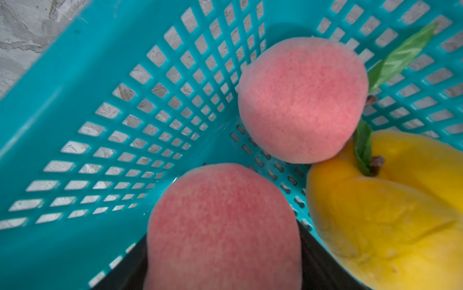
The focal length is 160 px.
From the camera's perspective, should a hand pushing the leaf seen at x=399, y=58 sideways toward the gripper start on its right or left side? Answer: right
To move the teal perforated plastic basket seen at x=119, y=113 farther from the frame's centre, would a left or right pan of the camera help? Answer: right
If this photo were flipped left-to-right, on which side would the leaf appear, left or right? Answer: left
